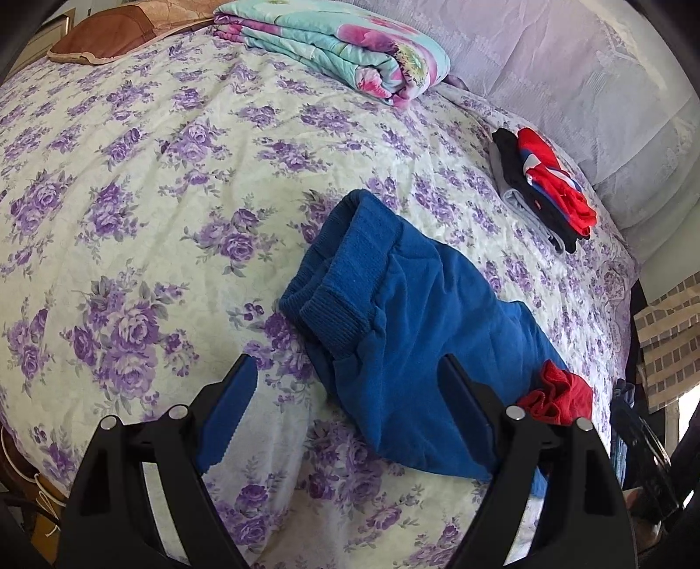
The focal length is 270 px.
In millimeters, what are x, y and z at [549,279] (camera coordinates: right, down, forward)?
(346, -15, 362)

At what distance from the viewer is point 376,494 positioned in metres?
0.130

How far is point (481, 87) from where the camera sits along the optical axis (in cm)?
54.2

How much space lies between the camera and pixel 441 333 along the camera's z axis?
0.586 ft

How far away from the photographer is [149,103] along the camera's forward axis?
0.170m

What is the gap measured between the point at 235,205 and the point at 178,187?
4.7cm

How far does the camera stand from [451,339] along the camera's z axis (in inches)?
7.47

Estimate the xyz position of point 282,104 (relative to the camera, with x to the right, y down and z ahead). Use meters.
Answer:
(-0.071, -0.207, 0.246)

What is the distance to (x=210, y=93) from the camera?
21.0 cm

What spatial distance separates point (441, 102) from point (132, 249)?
0.676 m

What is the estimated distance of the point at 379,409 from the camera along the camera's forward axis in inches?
4.86

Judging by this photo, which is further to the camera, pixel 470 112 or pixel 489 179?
pixel 470 112

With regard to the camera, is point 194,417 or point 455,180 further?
point 455,180

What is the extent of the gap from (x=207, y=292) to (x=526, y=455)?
153 mm

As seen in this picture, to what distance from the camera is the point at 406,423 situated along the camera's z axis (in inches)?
5.49

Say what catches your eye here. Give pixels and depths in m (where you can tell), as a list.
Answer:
- folded floral blanket (337, 48)
- purple-flowered bedspread (131, 197): 0.132 m

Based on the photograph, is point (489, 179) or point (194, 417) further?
point (489, 179)

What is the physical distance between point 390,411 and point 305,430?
49 mm
